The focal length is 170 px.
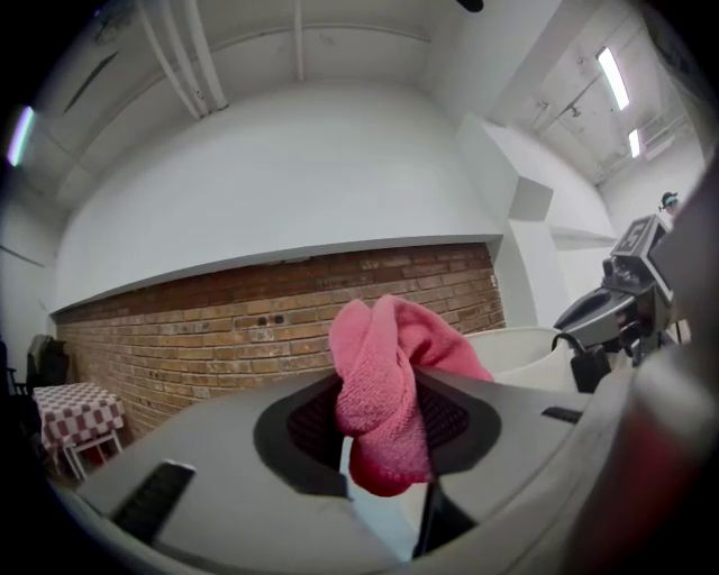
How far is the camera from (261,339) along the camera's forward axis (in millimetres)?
573

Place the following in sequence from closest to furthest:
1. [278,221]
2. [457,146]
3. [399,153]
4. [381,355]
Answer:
1. [381,355]
2. [278,221]
3. [399,153]
4. [457,146]

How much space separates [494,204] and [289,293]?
1.042 metres

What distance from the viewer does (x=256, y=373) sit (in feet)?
1.778

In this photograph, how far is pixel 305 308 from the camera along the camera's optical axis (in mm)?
625

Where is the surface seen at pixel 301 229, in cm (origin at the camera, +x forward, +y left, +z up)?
(54.5, 22.9, 18.5)

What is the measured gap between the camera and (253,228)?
0.521 m

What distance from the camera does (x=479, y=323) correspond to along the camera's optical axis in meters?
0.709

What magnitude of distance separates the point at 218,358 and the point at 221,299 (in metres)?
0.248

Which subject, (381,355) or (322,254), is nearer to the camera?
(381,355)

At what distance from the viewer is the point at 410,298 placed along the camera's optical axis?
2.271ft

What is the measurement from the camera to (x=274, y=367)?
559mm

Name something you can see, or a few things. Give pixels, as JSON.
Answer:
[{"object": "cloth", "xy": [388, 393]}]

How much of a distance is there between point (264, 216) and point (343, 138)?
21.21 inches

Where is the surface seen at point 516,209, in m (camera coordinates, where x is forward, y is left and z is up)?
(0.620, -0.712, 0.357)

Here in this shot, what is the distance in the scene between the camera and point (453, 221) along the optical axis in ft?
2.120

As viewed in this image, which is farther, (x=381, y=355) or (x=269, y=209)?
(x=269, y=209)

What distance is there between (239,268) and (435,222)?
0.827 metres
